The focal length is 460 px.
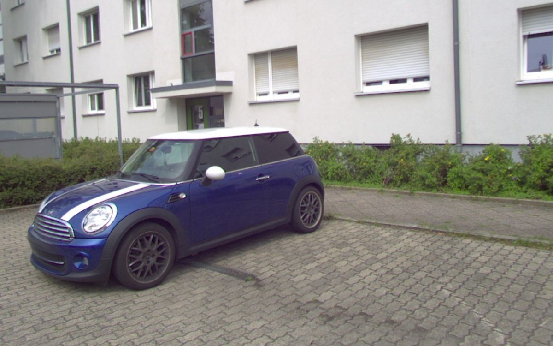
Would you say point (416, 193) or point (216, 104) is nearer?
point (416, 193)

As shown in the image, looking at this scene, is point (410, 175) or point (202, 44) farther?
point (202, 44)

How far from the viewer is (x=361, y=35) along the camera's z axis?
10679 mm

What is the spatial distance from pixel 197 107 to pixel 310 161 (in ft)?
30.2

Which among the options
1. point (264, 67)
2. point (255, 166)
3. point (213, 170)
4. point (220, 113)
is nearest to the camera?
point (213, 170)

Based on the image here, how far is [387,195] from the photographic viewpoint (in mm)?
8049

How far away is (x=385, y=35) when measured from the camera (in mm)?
10322

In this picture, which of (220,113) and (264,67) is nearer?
(264,67)

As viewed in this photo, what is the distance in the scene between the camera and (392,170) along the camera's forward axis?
8.97m

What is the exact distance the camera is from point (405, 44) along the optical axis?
33.1ft

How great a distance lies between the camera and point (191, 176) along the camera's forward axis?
4717mm

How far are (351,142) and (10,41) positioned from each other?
20.8m

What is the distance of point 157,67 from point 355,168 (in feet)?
28.5

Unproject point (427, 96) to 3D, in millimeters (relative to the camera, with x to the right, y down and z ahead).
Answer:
(3155, -1561, 9626)

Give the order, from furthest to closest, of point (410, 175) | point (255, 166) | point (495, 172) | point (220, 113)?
point (220, 113) > point (410, 175) > point (495, 172) > point (255, 166)

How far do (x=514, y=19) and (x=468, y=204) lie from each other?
3.78m

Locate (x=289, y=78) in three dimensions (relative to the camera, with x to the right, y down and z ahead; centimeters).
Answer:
(33, -245, 1214)

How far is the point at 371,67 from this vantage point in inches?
419

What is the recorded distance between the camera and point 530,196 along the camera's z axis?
7.24m

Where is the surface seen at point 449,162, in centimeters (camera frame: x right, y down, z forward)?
(311, -19, 847)

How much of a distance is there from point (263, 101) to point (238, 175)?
25.0 feet

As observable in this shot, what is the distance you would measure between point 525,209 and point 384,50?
5.03 m

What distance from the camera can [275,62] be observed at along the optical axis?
12.3 meters
